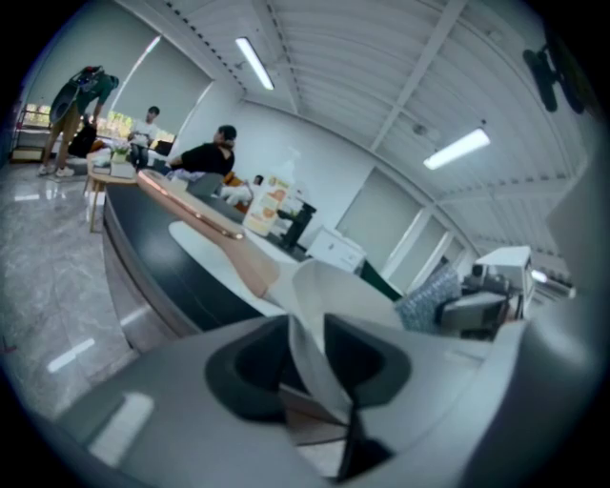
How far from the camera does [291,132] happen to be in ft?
9.069

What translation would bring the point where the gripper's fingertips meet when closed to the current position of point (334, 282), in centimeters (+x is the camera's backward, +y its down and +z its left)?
(-18.7, 3.1, -5.3)

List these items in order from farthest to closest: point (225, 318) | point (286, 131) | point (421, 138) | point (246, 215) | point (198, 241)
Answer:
point (286, 131)
point (421, 138)
point (246, 215)
point (198, 241)
point (225, 318)

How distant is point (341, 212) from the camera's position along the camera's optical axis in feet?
9.768

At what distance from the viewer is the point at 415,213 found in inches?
110.93

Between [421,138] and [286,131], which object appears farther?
[286,131]

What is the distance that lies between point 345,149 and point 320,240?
81.58 inches

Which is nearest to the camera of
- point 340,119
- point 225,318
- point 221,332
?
point 221,332

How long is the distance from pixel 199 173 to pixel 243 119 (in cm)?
319.1

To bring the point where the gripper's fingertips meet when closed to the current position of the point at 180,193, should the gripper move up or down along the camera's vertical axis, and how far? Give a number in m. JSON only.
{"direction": "up", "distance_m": 0.102}

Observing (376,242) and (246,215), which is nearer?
(246,215)

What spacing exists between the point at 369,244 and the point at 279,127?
133.91 inches

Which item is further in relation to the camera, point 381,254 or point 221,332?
point 381,254

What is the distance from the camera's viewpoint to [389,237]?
9.818 ft

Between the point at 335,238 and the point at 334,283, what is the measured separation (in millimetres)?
2425

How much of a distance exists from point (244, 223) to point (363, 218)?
295.2cm

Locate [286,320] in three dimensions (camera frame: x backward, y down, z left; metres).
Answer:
(-0.098, 0.057, 0.014)

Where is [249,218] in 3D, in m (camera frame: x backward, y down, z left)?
(-0.461, -0.083, 0.189)

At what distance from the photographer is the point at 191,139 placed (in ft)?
8.123

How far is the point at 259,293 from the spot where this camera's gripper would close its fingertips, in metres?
0.048

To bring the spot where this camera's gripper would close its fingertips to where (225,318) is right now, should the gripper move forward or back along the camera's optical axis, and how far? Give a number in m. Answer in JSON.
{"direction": "forward", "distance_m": 0.044}

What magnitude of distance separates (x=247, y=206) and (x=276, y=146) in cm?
155.9

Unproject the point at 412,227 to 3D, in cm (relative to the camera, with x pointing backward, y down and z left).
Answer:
(-283.9, -36.8, -244.1)

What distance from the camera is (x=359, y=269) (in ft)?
9.529

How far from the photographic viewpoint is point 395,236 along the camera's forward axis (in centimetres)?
297.4

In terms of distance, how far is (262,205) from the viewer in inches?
17.71

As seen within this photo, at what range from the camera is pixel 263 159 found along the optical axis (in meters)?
2.935
